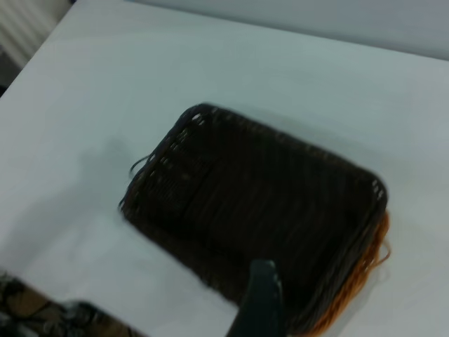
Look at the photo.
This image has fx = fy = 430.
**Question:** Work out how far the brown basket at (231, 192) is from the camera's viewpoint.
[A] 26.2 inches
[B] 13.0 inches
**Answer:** A

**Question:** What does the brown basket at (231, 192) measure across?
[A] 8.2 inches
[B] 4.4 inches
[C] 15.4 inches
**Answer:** A

